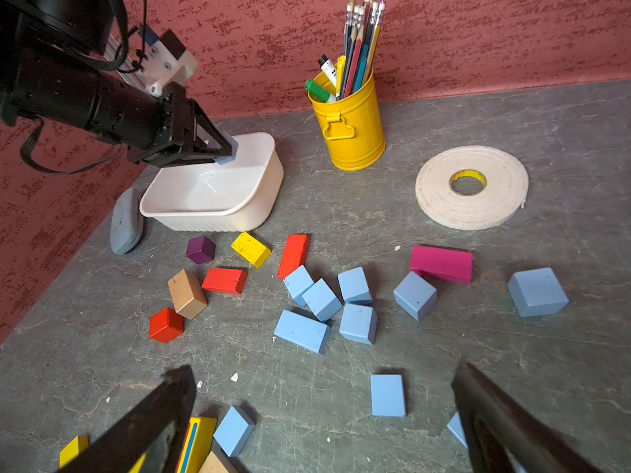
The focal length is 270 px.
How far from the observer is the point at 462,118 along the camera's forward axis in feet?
1.308

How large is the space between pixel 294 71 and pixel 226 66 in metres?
0.164

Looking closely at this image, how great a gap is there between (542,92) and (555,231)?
22.2 cm

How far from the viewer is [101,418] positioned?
1.143 ft

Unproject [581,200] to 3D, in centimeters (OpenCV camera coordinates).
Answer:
(28.7, -3.6, 27.9)

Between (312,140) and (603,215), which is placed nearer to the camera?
(603,215)

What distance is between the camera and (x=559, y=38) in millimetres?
343

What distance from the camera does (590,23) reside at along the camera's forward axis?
0.321 metres

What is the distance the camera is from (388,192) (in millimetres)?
376

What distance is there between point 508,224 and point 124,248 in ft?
1.982

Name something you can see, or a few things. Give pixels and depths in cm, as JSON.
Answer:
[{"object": "loose blue blocks", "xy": [322, 301], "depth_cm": 29.3}, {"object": "red block", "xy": [293, 254], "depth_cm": 35.8}, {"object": "magenta block", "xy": [440, 264], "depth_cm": 28.3}, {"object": "white tub", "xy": [217, 221], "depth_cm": 40.2}]

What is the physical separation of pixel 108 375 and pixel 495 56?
703 millimetres

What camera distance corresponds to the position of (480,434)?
0.274ft

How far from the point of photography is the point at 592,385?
208mm

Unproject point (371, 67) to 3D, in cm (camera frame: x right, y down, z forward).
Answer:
(7.1, -19.9, 33.2)

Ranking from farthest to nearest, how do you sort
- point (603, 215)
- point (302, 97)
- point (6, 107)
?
point (302, 97)
point (603, 215)
point (6, 107)

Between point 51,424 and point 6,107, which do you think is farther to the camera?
point 51,424

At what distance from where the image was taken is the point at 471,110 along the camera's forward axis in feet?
1.308
